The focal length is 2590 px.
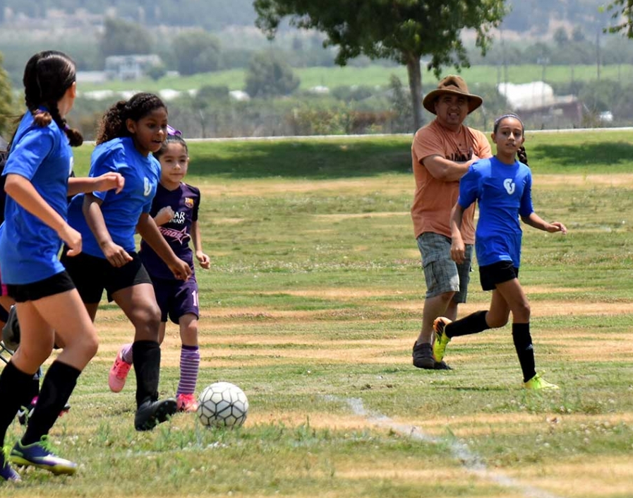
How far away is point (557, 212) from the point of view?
5352cm

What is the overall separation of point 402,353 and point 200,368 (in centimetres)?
248

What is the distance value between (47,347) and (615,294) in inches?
837

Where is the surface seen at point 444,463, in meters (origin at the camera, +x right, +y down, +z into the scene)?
(0.61, 1.02, 12.34)

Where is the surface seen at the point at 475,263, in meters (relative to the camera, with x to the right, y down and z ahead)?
(2.63, 0.24, 42.73)

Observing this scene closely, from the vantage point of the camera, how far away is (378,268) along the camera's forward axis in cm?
4038

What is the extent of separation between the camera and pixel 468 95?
20.2 meters

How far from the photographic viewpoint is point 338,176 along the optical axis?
75633mm

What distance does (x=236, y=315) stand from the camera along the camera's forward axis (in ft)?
104

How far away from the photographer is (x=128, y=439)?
13.6 metres

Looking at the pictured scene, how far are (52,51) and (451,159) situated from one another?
8.06 metres

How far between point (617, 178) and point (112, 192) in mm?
54507

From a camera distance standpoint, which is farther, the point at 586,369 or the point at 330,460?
the point at 586,369

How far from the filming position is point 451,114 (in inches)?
792

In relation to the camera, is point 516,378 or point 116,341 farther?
point 116,341

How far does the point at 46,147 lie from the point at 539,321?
17589 millimetres

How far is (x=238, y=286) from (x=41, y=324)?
24.6m

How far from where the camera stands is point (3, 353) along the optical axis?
27501mm

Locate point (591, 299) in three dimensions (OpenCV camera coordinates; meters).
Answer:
(3.42, 0.62, 32.20)

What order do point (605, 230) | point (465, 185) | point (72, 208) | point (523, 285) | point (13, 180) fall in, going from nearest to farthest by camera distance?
point (13, 180) → point (72, 208) → point (465, 185) → point (523, 285) → point (605, 230)

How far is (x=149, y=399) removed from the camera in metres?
14.4

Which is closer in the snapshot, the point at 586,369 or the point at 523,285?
the point at 586,369

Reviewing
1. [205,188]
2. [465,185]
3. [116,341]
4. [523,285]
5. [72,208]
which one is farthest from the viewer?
[205,188]
